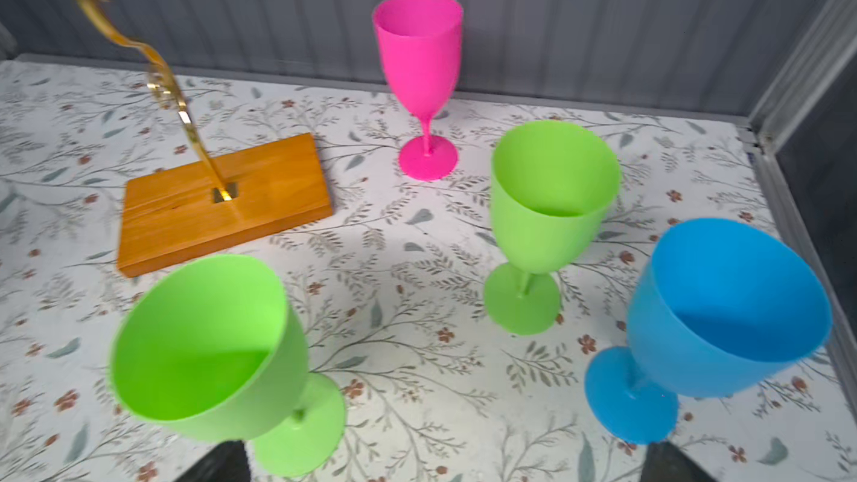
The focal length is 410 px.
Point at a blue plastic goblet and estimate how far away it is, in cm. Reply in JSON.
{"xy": [730, 313], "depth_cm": 25.9}
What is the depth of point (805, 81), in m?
0.498
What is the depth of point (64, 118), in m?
0.562
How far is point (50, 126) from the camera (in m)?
0.553
